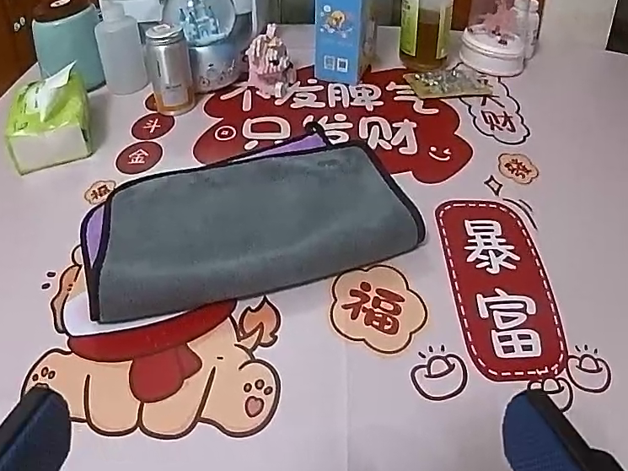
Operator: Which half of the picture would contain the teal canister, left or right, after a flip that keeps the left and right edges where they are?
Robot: left
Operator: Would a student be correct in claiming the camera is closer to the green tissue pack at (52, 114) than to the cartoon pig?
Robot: no
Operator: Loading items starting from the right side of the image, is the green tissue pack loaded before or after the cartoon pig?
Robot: after
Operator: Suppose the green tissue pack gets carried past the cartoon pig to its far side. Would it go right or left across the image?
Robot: right
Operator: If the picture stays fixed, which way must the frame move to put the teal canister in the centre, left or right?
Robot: left
